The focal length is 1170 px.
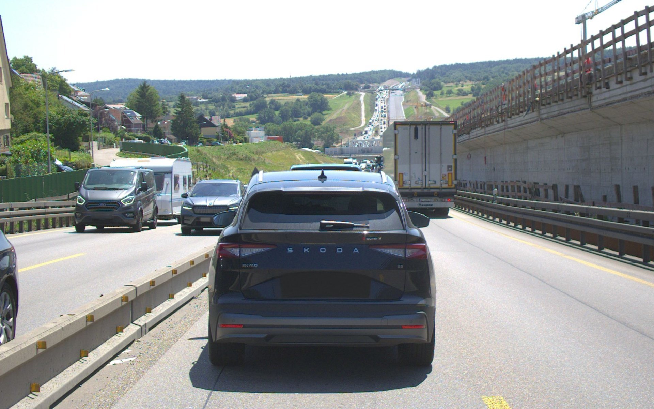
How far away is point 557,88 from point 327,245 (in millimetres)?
38580

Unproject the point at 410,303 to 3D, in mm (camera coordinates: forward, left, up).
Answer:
(8476, -627, -745)

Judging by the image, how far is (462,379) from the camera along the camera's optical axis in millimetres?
9019

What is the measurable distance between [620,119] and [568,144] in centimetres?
1125

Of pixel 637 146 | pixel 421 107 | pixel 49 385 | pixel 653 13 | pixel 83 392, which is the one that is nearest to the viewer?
pixel 49 385

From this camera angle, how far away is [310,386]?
28.8 ft

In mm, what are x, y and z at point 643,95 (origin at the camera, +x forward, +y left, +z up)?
(32868, -8987, 2929)

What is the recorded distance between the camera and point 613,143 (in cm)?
4123

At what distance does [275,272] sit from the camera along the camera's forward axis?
8.42 meters

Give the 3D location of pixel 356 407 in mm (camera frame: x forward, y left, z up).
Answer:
(7920, -212, -1394)

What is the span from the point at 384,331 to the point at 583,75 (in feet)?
109

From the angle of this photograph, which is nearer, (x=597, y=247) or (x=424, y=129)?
(x=597, y=247)

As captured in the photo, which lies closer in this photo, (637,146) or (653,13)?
(653,13)

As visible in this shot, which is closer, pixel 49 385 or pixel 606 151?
pixel 49 385

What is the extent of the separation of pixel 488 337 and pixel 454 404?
341cm

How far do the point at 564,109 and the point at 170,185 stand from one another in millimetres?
15400

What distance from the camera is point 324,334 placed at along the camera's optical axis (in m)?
8.35

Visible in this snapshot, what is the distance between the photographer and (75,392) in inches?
321

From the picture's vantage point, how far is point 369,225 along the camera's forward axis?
852 cm

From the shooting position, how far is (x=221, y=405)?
8.06 meters

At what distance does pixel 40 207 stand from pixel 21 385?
1172 inches

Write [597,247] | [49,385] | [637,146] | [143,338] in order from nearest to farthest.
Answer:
[49,385]
[143,338]
[597,247]
[637,146]

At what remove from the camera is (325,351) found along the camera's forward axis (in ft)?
27.9
